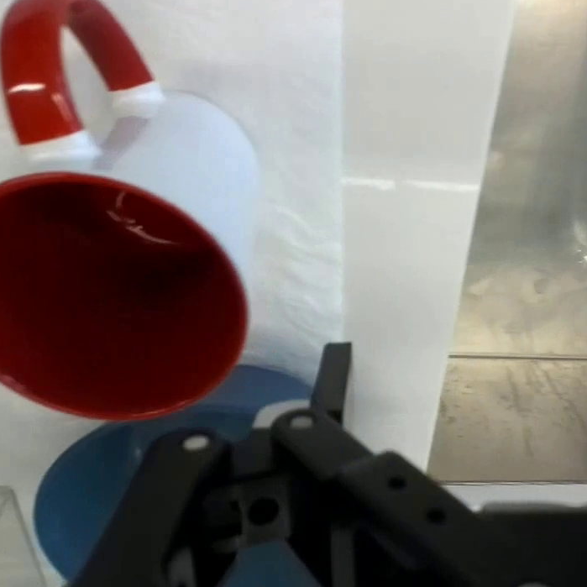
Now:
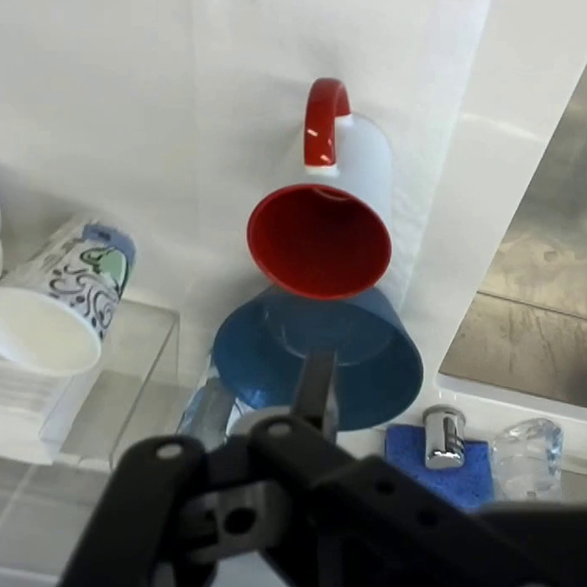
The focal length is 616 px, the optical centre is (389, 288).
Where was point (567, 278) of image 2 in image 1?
[570, 310]
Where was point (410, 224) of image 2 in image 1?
[316, 262]
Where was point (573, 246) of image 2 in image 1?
[568, 266]
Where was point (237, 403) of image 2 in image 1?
out of view
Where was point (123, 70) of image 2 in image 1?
out of view
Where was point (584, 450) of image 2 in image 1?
out of view
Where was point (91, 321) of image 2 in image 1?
out of view
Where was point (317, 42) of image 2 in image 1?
out of view
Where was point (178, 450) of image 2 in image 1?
on the gripper
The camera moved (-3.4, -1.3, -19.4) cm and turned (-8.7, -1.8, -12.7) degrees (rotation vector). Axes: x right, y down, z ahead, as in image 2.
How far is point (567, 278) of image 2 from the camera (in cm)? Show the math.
In image 1: (570, 310)
Lens distortion: small
Without the rotation = (570, 310) rotated by (8.7, 1.8, 12.7) degrees = (592, 259)
Shift in x = 592 − 567 = 25 px
Pixels from centre = 592 − 389 = 203 px
Depth = (focal length × move right − pixels from centre × move ahead) / shift = (616 × (-3.4) − 203 × (-19.4)) / 25 = (-2094.4 − (-3938.2)) / 25 = 1843.8 / 25 = 73.8 cm
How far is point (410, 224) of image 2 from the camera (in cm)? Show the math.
In image 1: (316, 262)
Lens distortion: small
Without the rotation = (316, 262) rotated by (8.7, 1.8, 12.7) degrees = (352, 154)
Shift in y = 154 − 224 = -70 px
Pixels from centre = 154 − 288 = -134 px
Depth = (focal length × move down − pixels from centre × move ahead) / shift = (616 × (-1.3) − (-134) × (-19.4)) / (-70) = (-800.8 − 2599.6) / (-70) = -3400.4 / (-70) = 48.6 cm
